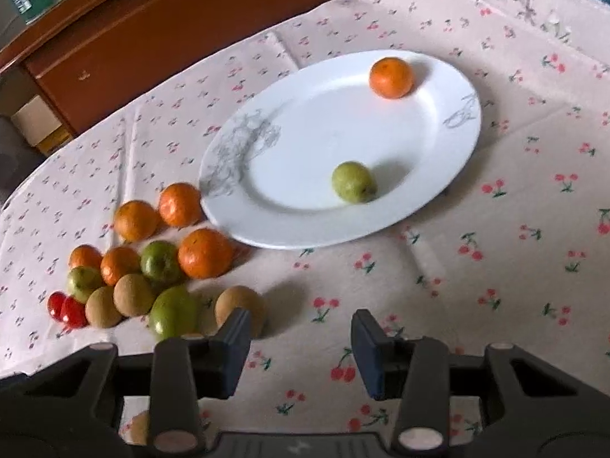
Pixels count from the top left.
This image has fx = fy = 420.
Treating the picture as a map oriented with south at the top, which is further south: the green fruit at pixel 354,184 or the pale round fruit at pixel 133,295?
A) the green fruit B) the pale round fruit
A
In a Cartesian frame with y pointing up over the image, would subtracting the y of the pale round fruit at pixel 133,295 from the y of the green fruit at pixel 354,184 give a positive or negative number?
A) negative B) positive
B
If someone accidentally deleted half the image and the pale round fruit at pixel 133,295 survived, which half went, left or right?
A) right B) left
A
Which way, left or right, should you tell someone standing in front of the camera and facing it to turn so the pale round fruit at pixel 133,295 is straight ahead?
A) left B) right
B
